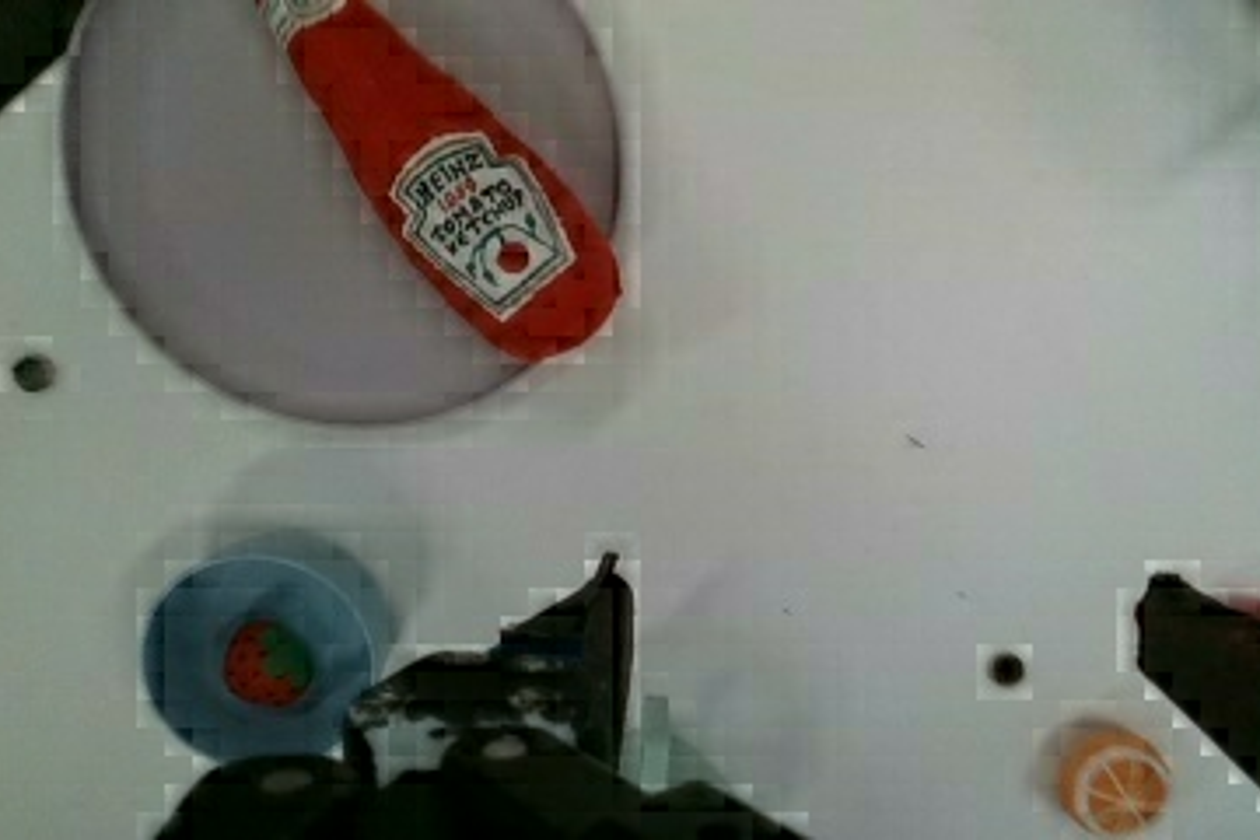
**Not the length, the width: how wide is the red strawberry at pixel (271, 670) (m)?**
0.040

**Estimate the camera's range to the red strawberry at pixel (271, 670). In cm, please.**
49.6

